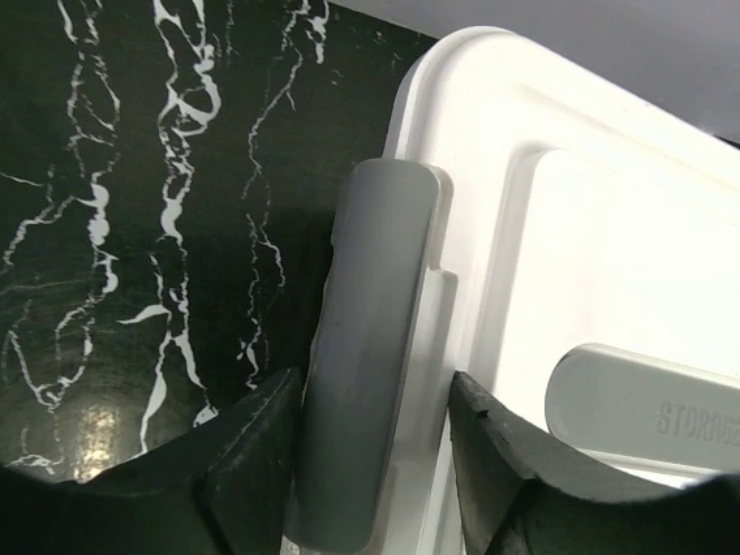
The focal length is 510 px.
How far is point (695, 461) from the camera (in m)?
0.180
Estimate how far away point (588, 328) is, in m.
0.164
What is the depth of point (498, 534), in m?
0.085
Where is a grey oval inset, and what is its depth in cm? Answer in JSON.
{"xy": [622, 403], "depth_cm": 16.8}
